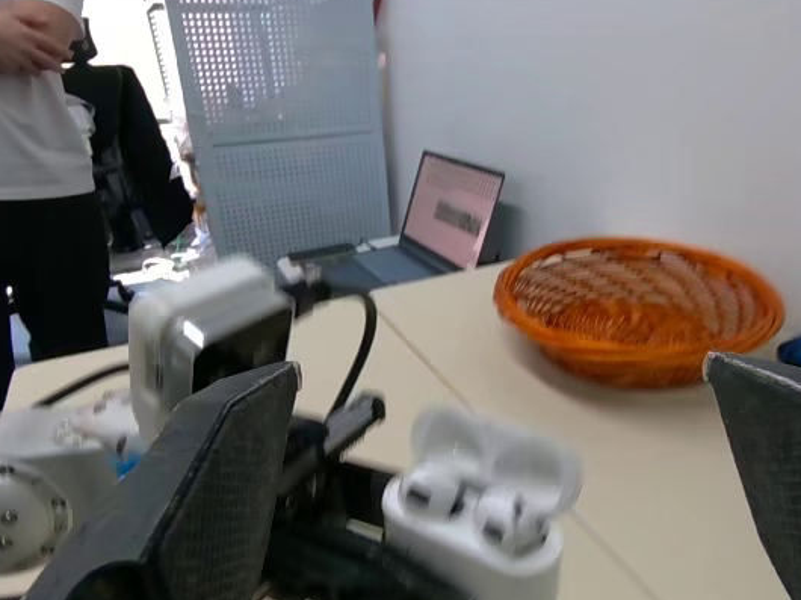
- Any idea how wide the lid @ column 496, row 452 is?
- Somewhere near 1.8 cm.
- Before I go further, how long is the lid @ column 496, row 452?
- I'd say 5.4 cm.
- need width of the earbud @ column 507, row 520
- I'd put it at 1.4 cm.
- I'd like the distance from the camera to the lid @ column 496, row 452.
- 16.6 cm or so.
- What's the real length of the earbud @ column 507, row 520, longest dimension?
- 2.0 cm or so.
